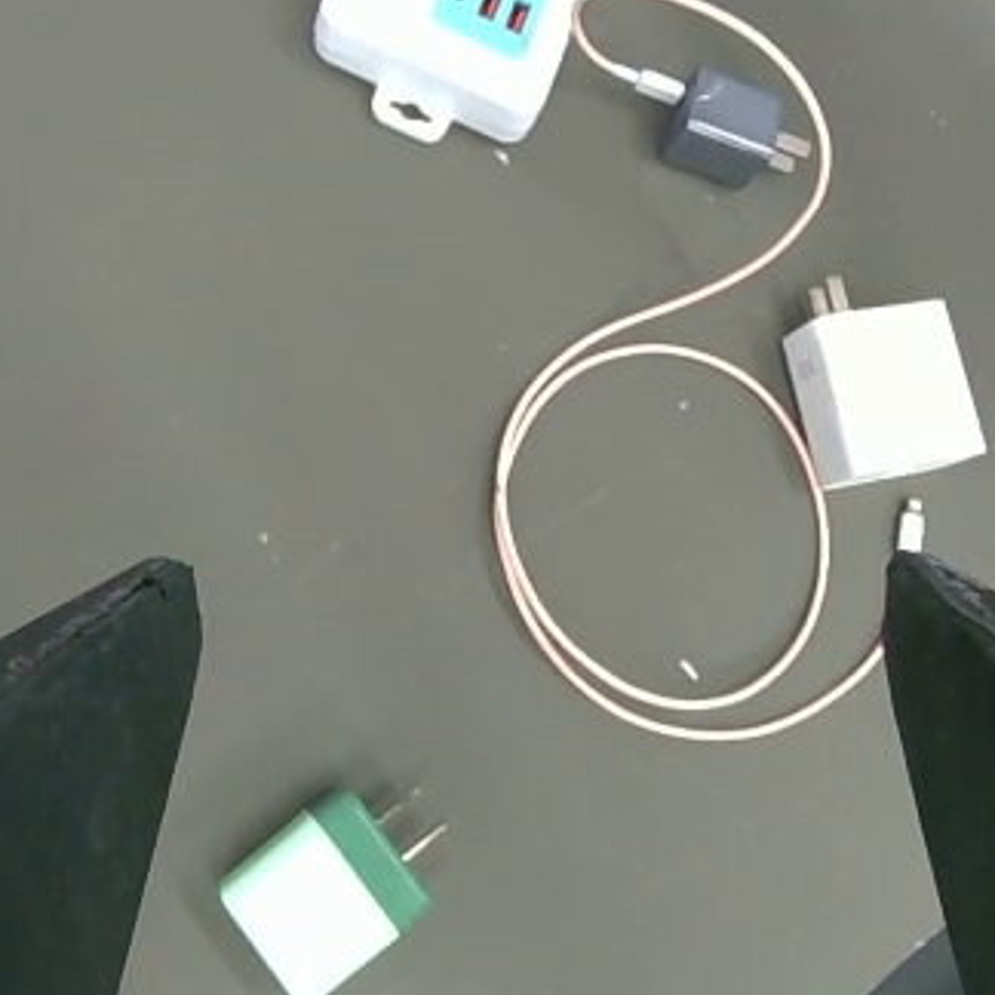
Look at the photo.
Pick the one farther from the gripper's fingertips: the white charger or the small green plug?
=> The white charger
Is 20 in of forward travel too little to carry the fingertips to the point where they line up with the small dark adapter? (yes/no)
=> No
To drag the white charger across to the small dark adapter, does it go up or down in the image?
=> Up
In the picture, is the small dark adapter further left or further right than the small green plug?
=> Right
